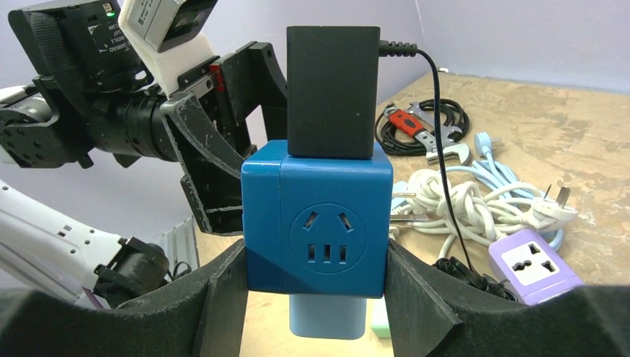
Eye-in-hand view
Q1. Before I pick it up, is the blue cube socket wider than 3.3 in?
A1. No.

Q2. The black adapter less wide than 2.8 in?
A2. Yes.

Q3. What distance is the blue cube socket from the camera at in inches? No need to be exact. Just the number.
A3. 5

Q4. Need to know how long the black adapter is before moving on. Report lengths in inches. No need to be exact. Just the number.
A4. 2

